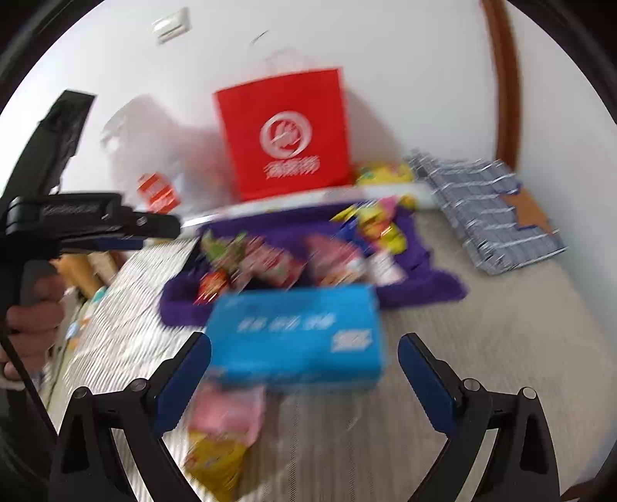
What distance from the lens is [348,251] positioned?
0.260 meters

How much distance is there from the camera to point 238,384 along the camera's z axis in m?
0.184

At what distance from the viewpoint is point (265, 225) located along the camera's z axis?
16.07 inches

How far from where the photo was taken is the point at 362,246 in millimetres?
289

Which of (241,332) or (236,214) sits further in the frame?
(236,214)

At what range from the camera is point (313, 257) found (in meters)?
0.263

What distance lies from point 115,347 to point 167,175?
1.047 ft

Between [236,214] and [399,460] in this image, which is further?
[236,214]

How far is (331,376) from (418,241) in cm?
20.8

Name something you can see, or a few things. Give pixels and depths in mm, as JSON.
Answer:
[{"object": "yellow packet", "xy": [216, 460], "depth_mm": 124}, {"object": "blue box", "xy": [297, 336], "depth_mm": 182}, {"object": "pink packet", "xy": [228, 417], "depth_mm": 159}]

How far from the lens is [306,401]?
0.630ft

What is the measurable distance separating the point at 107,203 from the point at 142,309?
0.288m

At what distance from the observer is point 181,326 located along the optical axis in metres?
0.272

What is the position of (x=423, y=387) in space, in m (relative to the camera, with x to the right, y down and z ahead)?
(0.048, 0.048, 0.078)

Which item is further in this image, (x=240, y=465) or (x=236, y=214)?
(x=236, y=214)

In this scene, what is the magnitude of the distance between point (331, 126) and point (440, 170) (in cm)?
21.7

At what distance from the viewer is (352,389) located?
0.623 ft

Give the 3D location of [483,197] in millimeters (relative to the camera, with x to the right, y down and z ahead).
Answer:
(349, -137, 349)
